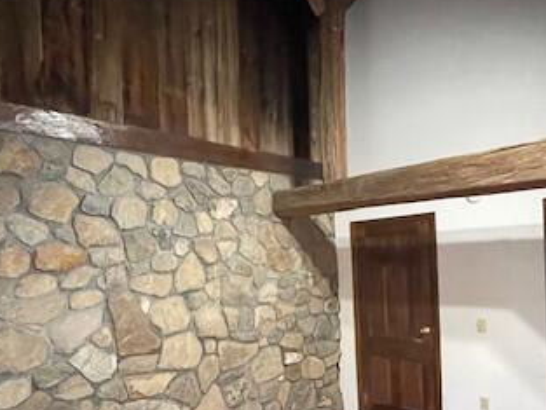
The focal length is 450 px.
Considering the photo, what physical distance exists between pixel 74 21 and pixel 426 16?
2.46m

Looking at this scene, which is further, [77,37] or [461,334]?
[461,334]

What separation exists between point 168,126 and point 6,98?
0.93m

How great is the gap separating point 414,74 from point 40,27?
2.56m

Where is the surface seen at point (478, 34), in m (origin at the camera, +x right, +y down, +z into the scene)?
(1.36, -1.09, 3.37)

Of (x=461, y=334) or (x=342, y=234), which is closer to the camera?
(x=461, y=334)

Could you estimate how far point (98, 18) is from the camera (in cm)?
269

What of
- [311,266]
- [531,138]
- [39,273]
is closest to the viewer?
[39,273]

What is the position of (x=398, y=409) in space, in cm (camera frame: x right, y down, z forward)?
(99, 164, 343)

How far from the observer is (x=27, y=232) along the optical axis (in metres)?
2.14

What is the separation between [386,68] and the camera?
382 cm

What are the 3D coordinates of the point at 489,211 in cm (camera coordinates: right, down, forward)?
(145, 8, 319)

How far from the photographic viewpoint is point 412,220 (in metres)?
3.51

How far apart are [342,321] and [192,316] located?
158 cm

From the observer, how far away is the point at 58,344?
84.4 inches

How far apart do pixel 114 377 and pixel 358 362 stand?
2121mm

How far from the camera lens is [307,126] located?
386 cm

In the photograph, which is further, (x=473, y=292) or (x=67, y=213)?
(x=473, y=292)

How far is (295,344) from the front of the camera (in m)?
3.41

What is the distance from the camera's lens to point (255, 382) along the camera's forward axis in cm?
306

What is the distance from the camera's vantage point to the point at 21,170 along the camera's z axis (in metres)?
2.18

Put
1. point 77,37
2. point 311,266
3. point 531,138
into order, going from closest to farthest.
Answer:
1. point 77,37
2. point 531,138
3. point 311,266

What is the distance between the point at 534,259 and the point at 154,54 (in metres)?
2.71
